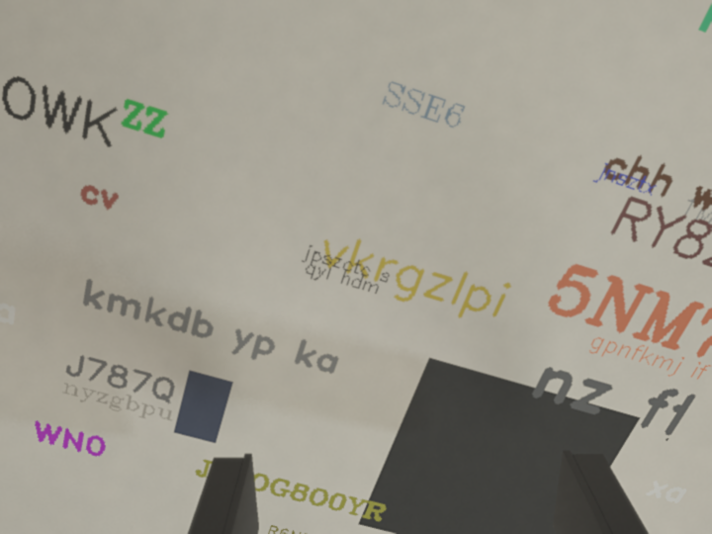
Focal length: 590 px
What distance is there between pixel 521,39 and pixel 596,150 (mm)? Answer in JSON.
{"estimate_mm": 27}
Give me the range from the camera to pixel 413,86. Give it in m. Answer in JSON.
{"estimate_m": 0.115}
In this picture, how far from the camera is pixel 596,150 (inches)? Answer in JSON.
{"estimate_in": 4.7}
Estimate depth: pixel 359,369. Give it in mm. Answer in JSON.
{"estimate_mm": 139}
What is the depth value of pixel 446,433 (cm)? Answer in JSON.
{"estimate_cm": 14.6}
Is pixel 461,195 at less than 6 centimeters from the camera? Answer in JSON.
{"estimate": false}
